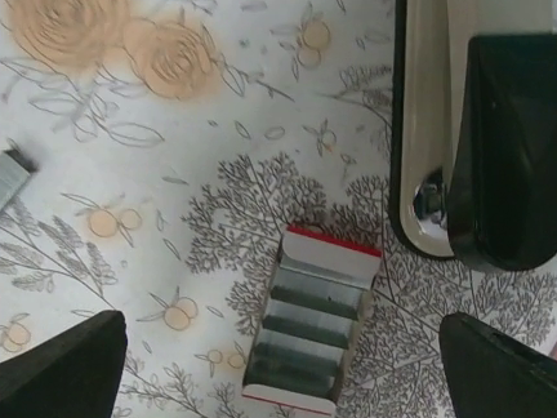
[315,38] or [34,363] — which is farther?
[315,38]

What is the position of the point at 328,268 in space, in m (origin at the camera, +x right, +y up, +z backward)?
(0.019, -0.023, -0.210)

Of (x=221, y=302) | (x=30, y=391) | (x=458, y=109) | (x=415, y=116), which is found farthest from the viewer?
(x=221, y=302)

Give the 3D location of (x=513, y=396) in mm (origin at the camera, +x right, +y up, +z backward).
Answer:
(43, -34, -98)

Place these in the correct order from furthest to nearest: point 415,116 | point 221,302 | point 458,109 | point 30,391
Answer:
point 221,302, point 415,116, point 458,109, point 30,391

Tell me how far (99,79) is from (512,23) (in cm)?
13.9

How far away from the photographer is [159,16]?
20.4cm

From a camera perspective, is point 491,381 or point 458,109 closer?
point 491,381

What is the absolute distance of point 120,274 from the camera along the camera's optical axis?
22.1cm

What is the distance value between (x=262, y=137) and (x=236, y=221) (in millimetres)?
34

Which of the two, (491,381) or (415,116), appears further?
(415,116)

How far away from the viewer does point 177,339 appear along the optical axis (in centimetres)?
22.6

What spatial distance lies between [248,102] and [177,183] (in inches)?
1.60

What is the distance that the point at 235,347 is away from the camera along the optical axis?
22.7 centimetres

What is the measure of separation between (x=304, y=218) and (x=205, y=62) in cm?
6.8

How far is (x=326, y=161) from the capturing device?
21.3cm

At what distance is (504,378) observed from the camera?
0.337 feet

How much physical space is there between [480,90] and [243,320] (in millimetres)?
127

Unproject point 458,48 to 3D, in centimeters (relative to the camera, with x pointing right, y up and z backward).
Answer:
(5.1, 4.6, -16.2)

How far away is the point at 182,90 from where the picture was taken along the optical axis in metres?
0.209

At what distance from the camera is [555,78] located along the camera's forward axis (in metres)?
0.149

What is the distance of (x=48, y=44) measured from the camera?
206mm

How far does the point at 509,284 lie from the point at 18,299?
19.8 centimetres
